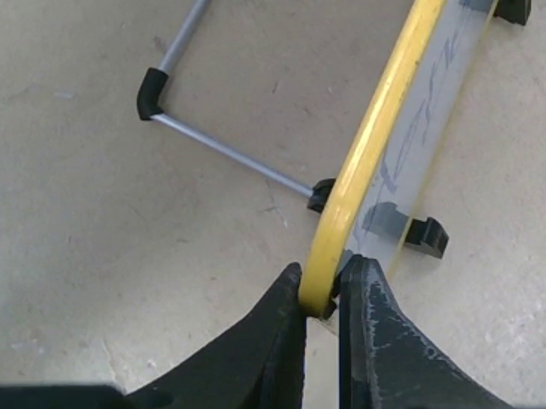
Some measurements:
the surface at (17, 347) camera range (inches)	12.3
line length the surface at (298, 36) to the surface at (487, 168) (inches)	5.0
the surface at (444, 327) depth estimate (inches)	13.1
distance camera to the surface at (87, 125) (inches)	12.9
camera range to the surface at (298, 36) (inches)	13.6
the surface at (17, 347) → the surface at (87, 125) length (inches)	4.2
the surface at (487, 168) range from camera (inches)	13.6
